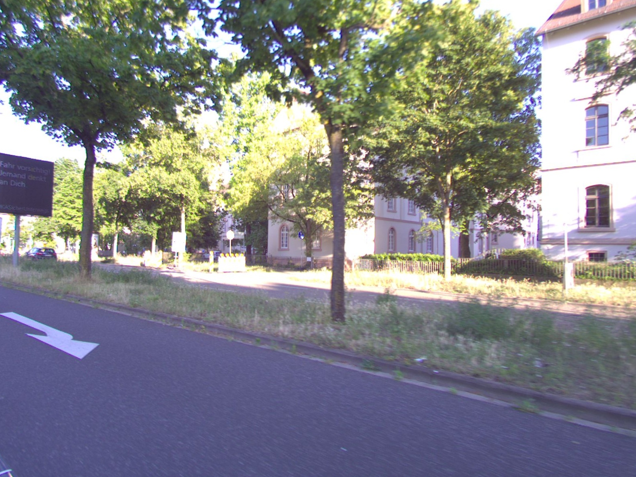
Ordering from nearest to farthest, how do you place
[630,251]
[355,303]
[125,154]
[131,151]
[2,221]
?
[355,303] < [630,251] < [2,221] < [131,151] < [125,154]

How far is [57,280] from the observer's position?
13.6 metres

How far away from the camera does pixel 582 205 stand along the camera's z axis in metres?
22.4

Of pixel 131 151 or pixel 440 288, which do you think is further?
pixel 131 151

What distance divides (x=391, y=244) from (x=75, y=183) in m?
46.4

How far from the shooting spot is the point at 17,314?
26.7 ft

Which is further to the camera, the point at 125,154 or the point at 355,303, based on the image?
the point at 125,154

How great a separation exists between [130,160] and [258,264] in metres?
15.0

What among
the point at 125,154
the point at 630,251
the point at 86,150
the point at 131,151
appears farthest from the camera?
the point at 125,154

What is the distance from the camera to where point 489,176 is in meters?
17.9

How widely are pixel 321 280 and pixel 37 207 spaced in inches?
566

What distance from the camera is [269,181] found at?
27322mm

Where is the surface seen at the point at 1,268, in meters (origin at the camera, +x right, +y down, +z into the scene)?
(-15.32, 1.42, 18.43)

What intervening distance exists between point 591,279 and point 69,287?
20367 millimetres

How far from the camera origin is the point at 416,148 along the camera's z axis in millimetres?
16723

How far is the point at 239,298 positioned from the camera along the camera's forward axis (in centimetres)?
931

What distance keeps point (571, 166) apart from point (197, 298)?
21939 millimetres

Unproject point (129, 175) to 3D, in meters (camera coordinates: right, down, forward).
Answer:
(-16.90, -5.48, 35.03)

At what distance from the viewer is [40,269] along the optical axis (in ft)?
53.8

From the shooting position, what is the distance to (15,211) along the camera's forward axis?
17.8 metres

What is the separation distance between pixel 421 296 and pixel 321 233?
19181 mm

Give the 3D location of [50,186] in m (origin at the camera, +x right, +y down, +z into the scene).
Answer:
(-13.25, -2.53, 19.02)
